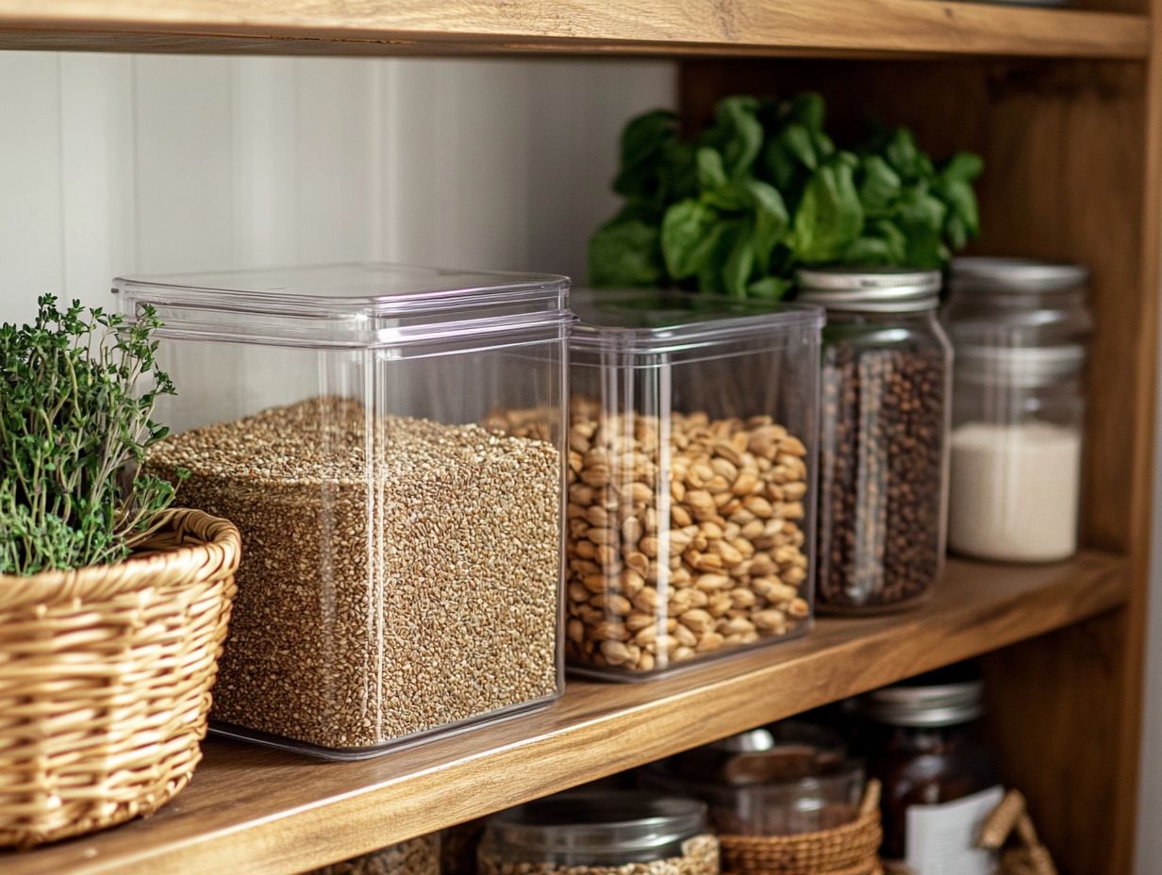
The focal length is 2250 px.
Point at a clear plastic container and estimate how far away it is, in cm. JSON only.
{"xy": [371, 491], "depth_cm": 92.6}
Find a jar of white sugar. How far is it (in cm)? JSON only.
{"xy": [1016, 408], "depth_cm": 126.8}
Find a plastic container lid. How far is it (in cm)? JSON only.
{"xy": [350, 303], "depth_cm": 92.9}
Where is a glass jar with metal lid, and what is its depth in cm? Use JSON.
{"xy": [880, 436], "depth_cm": 115.3}
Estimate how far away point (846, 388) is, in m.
1.144
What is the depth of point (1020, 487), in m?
1.261
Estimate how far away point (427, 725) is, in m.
0.959
